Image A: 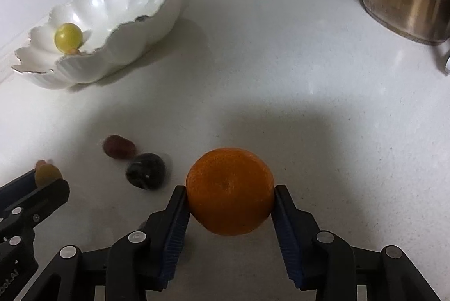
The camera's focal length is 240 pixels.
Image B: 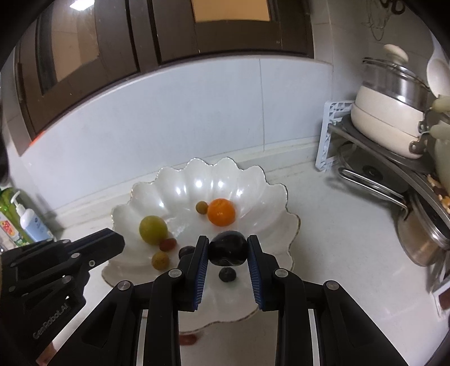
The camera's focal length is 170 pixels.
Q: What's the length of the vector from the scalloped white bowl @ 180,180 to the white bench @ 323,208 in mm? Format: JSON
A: {"answer_mm": 273}
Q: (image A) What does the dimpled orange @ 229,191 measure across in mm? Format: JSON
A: {"answer_mm": 41}
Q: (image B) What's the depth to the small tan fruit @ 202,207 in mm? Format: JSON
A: {"answer_mm": 295}
